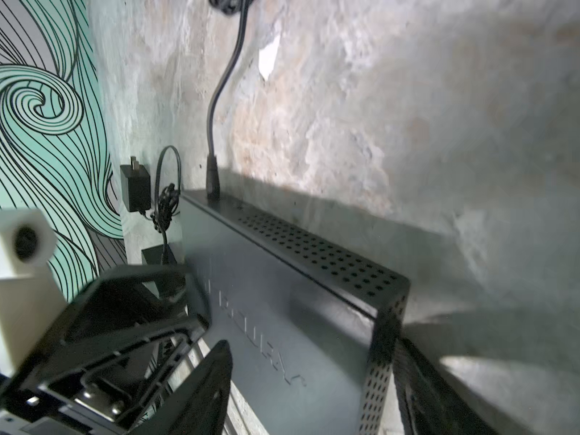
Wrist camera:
- Taking 0.05 metres as the threshold, is the surface at (442,25) beyond it from the camera? (Y/N)
- Y
- Using depth, how far is the surface at (195,257) from the surface at (259,409)? (in m)
- It's about 0.094 metres.
- Say the depth of the surface at (102,85). (in m)
- About 0.490 metres.
- Is the camera more than 0.3 metres away from the surface at (223,232)? (Y/N)
- N
